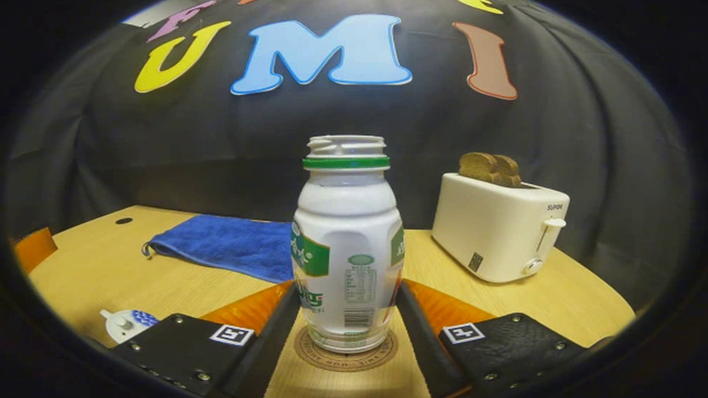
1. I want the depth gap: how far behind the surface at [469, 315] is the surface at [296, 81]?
Approx. 26.6 centimetres
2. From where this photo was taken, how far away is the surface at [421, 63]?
Approx. 33.0 centimetres
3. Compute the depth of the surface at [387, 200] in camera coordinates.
Approx. 10.6 centimetres
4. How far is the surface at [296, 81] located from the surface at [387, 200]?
Approx. 37.6 centimetres
